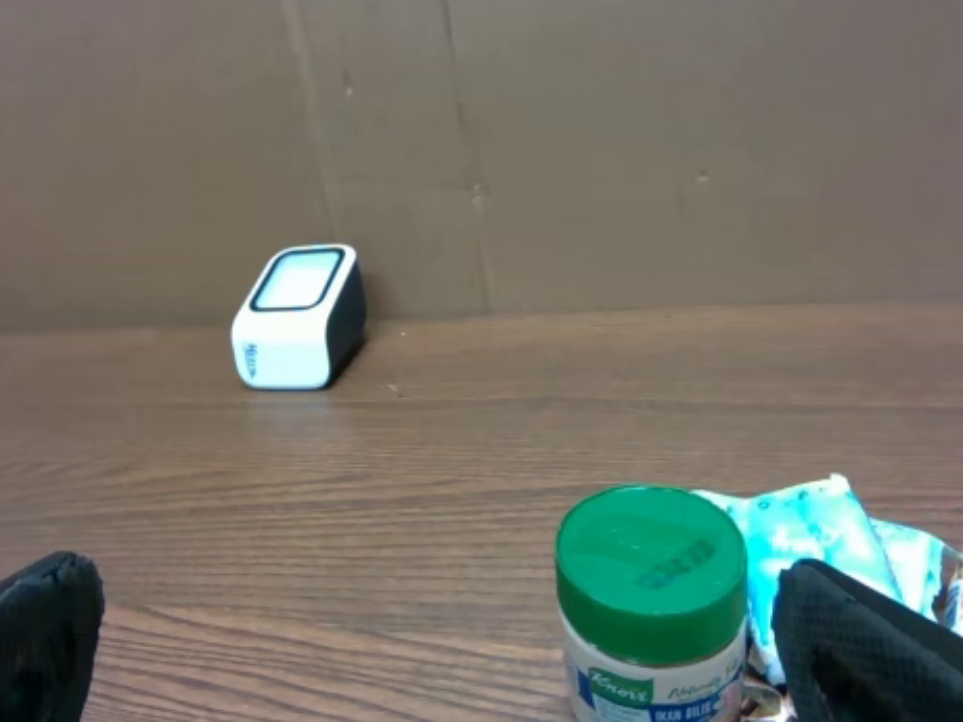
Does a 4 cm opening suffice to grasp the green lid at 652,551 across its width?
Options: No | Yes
No
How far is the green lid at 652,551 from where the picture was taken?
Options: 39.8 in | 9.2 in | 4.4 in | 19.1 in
9.2 in
